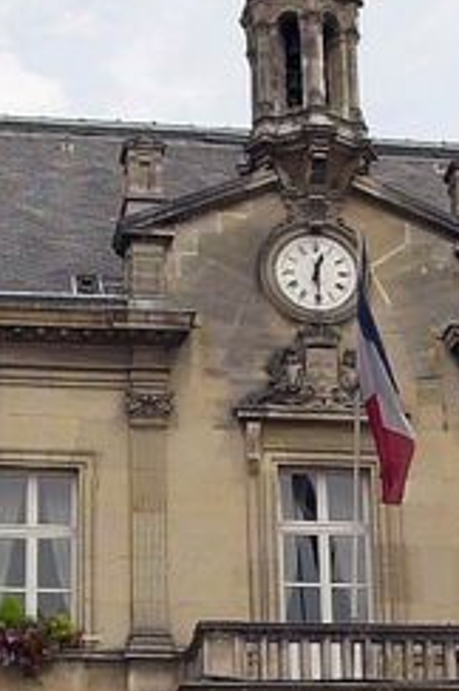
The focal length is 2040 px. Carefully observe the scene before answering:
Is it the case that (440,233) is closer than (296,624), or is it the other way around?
(296,624)

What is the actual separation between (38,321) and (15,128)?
7215 millimetres

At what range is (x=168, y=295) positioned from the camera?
96.5 feet

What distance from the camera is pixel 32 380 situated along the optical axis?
28.7 metres

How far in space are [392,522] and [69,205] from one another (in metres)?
8.04

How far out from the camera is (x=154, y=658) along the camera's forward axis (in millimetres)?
27135

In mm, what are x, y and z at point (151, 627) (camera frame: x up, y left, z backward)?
(-3808, 1056, -27445)

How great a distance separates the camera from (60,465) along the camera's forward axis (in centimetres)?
2832

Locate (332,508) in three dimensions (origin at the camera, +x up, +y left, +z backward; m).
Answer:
(-2.30, -1.46, -28.73)

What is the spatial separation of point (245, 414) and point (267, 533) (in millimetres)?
1720

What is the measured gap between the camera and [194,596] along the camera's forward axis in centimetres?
2774

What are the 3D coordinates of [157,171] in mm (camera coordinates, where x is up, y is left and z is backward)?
(2552, 1061, -30295)

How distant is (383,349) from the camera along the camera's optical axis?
27695mm

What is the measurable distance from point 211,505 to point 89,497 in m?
1.69

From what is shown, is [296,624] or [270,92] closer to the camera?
[296,624]

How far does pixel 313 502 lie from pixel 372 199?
4.81 meters

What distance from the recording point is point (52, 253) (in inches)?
1230

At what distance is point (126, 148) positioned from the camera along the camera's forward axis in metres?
30.4

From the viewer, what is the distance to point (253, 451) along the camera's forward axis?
28.6 meters

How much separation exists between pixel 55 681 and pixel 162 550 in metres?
2.34
